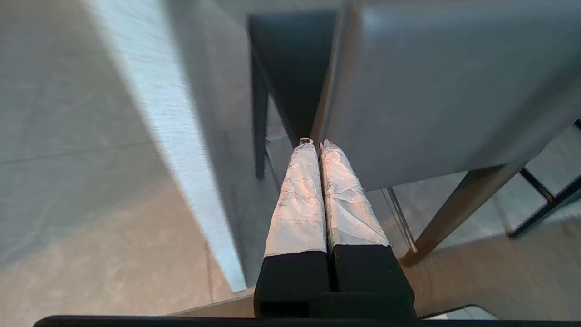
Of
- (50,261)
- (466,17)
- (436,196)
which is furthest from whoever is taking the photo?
(436,196)

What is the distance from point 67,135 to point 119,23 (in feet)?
3.854

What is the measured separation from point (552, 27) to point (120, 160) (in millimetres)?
1170

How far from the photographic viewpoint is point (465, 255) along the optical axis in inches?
37.52

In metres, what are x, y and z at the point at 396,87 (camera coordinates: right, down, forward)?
(0.091, -0.069, 0.253)

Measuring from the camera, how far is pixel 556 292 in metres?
0.903

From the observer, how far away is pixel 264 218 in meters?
0.970

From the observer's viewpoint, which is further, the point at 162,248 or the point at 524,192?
the point at 524,192

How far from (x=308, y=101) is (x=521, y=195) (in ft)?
3.527

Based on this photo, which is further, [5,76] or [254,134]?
[5,76]

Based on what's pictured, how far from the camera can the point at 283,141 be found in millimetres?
1162

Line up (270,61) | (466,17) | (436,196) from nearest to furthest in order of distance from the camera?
1. (466,17)
2. (270,61)
3. (436,196)

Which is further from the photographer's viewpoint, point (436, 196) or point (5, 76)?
point (5, 76)

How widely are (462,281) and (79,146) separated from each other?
139.2 centimetres

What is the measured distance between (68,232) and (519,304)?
1.385m

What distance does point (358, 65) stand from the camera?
226 mm

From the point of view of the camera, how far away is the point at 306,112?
1.493 ft

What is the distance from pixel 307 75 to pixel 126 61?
1.121 feet

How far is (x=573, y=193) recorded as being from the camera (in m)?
0.787

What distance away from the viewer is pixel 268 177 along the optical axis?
1061mm

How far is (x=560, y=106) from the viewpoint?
0.351m

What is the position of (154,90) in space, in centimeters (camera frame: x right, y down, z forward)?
(-10.6, -6.0, 22.8)

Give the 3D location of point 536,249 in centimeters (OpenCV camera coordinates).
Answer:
(82.8, 27.7, 98.0)
